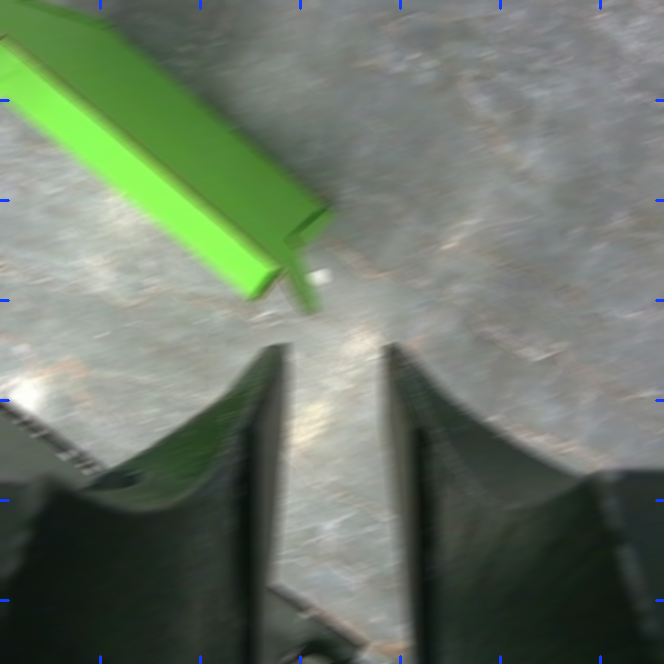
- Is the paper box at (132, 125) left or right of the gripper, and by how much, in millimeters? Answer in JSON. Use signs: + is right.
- {"right_mm": -61}
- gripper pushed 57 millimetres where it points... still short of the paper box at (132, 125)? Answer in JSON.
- {"result": true}
